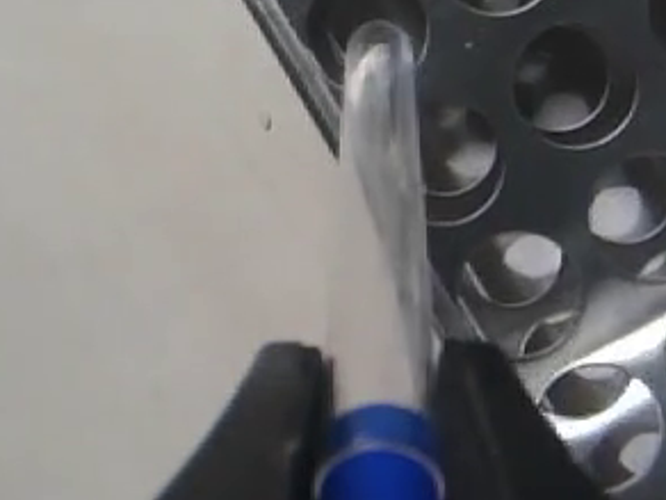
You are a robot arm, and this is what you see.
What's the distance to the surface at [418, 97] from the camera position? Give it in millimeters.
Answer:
Roughly 186 millimeters
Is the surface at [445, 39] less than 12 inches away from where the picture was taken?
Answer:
Yes
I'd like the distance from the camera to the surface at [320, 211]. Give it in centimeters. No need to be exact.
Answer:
Roughly 28 centimeters
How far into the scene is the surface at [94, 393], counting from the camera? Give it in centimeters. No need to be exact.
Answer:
Roughly 29 centimeters
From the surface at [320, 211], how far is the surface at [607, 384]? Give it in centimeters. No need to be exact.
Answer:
Roughly 11 centimeters
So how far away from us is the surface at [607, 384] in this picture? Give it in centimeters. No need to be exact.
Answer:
Roughly 19 centimeters
